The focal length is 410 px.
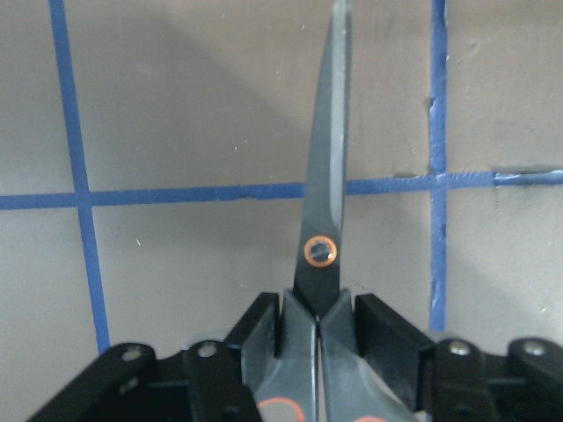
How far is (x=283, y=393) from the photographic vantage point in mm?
126

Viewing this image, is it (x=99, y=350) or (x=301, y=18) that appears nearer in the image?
(x=301, y=18)

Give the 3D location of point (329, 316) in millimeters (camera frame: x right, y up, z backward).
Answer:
(13, -35, -133)

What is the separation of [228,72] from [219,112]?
2.5 cm

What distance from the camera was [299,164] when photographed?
27.0 centimetres

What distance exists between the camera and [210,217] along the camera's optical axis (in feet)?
0.919

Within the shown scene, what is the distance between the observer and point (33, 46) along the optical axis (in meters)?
0.265

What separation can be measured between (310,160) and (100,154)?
19.3 cm

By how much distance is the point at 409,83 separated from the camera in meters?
0.257

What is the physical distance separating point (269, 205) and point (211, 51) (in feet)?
0.344

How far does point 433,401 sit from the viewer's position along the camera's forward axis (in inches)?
3.24

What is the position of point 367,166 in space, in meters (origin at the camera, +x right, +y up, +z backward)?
(0.051, 0.028, -0.268)

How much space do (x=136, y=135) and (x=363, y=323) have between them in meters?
0.205

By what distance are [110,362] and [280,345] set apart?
54mm

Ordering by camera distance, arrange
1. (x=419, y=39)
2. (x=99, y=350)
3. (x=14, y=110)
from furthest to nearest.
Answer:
(x=99, y=350)
(x=14, y=110)
(x=419, y=39)

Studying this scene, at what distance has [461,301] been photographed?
0.282 metres

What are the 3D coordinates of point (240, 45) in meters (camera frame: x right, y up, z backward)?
(-0.030, 0.104, -0.258)

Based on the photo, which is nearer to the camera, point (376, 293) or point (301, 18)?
point (301, 18)

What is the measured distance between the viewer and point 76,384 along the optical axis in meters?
0.090

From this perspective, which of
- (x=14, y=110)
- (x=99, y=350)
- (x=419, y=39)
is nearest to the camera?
(x=419, y=39)

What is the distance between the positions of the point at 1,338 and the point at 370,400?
11.97 inches

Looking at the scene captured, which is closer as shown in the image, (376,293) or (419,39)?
(419,39)

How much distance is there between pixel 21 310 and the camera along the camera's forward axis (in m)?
0.300
